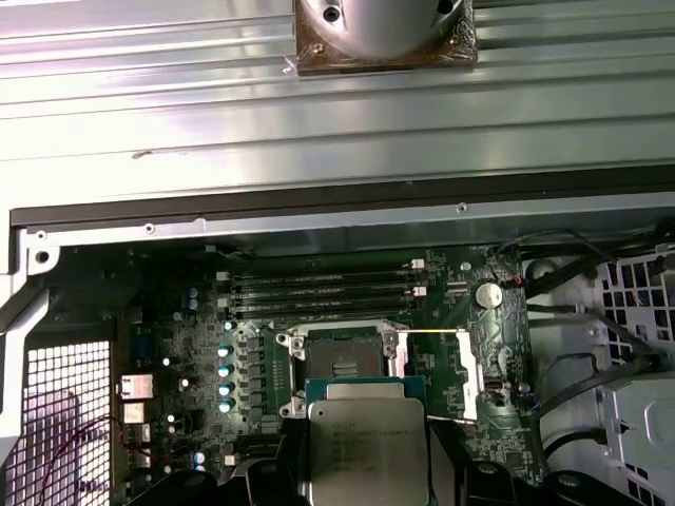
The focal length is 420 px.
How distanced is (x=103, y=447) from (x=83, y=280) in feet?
0.415

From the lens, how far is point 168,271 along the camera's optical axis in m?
0.331

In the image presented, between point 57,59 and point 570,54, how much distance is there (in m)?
0.470

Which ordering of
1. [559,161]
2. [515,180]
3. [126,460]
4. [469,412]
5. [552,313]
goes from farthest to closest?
[559,161], [552,313], [126,460], [469,412], [515,180]

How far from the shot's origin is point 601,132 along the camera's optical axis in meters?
0.358

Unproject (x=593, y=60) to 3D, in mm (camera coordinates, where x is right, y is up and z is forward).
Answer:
(227, 176, 367)

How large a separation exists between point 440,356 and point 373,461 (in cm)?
18.7

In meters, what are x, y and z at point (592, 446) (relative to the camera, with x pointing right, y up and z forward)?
(0.197, -0.145, 0.319)

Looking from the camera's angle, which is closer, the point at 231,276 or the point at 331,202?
the point at 331,202

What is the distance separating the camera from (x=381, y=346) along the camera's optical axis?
12.46 inches

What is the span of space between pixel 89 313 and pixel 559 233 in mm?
320

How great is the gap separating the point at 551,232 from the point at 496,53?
18.2cm

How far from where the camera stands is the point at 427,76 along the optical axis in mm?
371

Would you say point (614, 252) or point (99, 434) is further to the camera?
point (614, 252)

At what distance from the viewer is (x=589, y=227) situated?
11.42 inches

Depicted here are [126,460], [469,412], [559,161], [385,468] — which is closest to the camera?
[385,468]

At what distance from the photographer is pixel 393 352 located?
314 mm

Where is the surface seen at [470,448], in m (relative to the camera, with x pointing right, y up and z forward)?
(0.100, -0.142, 0.309)

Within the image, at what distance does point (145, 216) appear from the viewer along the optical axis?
0.184 m

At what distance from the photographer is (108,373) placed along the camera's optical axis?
287 mm

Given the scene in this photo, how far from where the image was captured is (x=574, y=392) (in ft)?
0.845

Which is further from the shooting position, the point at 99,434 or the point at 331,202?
the point at 99,434

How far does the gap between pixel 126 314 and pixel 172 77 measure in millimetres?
223
